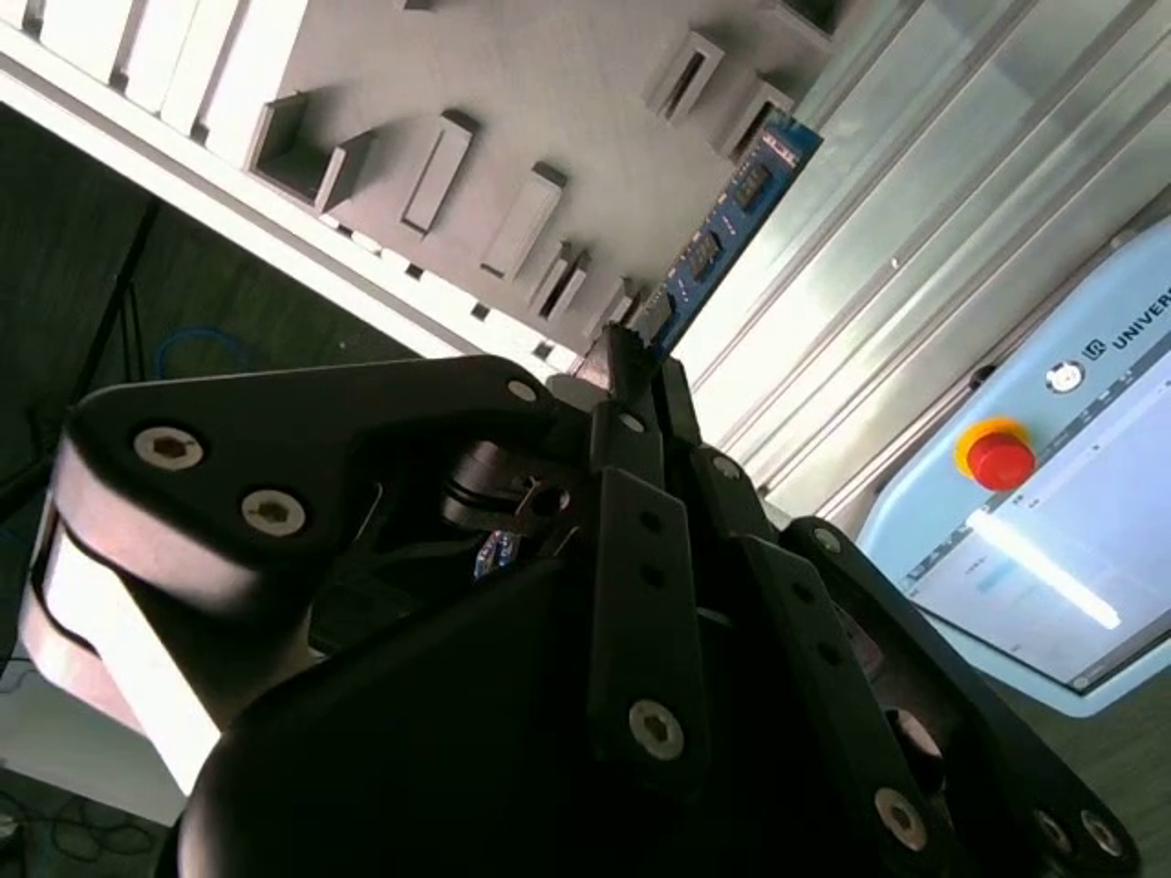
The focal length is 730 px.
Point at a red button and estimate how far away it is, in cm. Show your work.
Location: (1001, 461)
Endpoints: (989, 436), (1015, 488)
Size in pixels = sqrt((1015 - 989)**2 + (488 - 436)**2) = 58 px
True size ~ 3.0 cm
Depth = focal length * true size / size in pixels = 730 * 3.0 / 58 = 37.8 cm
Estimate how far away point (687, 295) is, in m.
0.156
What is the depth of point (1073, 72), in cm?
31.5
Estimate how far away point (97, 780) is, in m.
1.785
